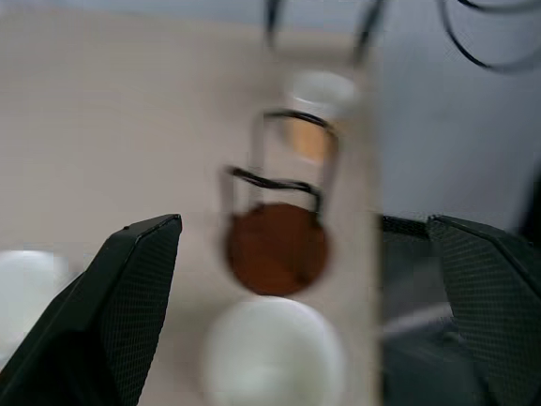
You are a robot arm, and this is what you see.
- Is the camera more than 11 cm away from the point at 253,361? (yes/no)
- Yes.
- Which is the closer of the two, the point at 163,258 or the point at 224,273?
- The point at 163,258.
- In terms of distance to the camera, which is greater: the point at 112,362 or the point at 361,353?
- The point at 361,353.
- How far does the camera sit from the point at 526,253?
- Around 7.4 cm.
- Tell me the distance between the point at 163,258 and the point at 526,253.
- Around 7.8 cm.
